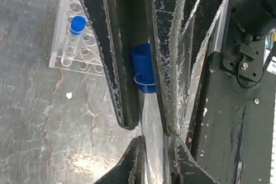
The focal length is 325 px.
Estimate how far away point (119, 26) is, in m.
0.111
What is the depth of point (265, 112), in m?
0.467
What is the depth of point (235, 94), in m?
0.456
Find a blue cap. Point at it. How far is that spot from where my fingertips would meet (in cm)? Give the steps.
Where the fingertips would meet: pixel (158, 143), depth ≈ 14.9 cm
Blue cap: pixel (143, 67), depth ≈ 12.0 cm
Forward = object depth - fingertip depth = 12.0 - 14.9 = -2.9 cm
Right of the fingertips ≈ -0.5 cm
Down from the fingertips ≈ -3.2 cm
Straight-line distance = √(forward² + right² + down²) = √((-2.9)² + (-0.5)² + (-3.2)²) = 4.3 cm
